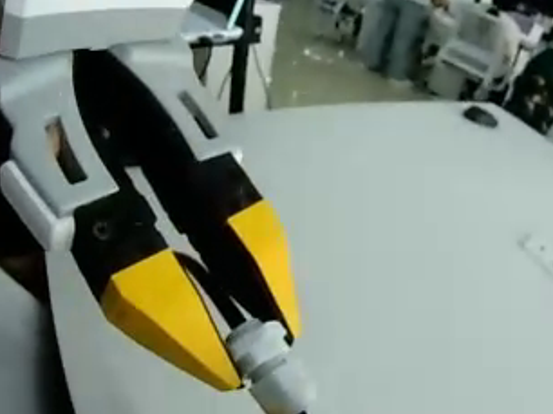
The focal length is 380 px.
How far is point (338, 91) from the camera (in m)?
2.89
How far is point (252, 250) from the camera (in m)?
0.13
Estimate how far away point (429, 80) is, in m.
3.10
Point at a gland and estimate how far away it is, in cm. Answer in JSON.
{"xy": [271, 364], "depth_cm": 11.2}
